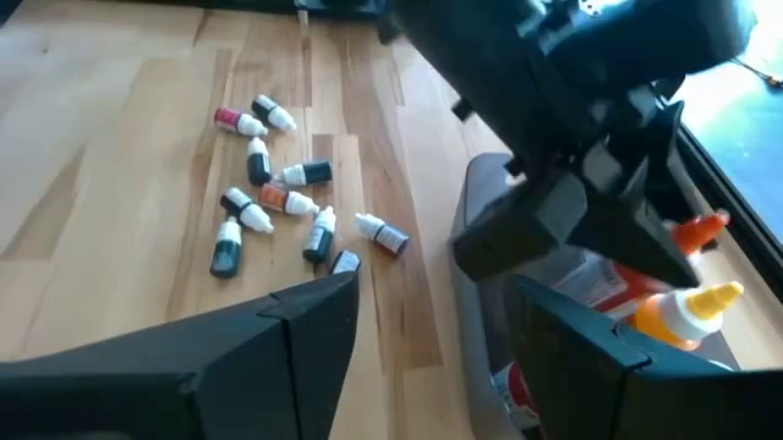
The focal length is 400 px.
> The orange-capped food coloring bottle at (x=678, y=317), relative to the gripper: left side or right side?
right
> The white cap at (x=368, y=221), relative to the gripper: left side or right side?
left
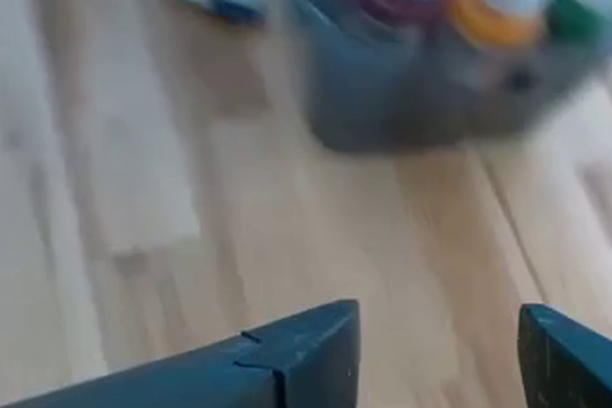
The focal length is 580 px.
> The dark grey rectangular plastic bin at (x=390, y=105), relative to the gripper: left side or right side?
left
